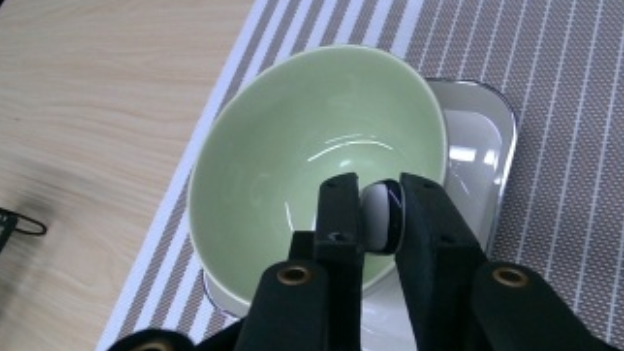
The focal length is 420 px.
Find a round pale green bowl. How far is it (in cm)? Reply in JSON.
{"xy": [334, 115], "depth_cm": 22.0}
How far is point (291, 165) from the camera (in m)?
0.231
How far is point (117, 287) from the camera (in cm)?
29.3
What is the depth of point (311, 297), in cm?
6.4
